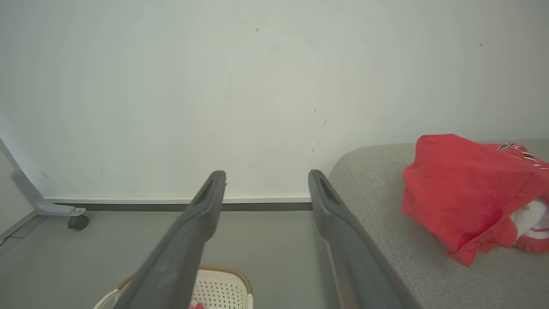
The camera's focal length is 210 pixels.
Depth to the spot at pixel (239, 119), please.
~60.0 centimetres

Depth to the spot at pixel (274, 261), please.
~60.5 centimetres

Depth to the spot at pixel (449, 10), please.
~44.1 centimetres

Depth to the spot at pixel (386, 219), please.
~31.0 centimetres

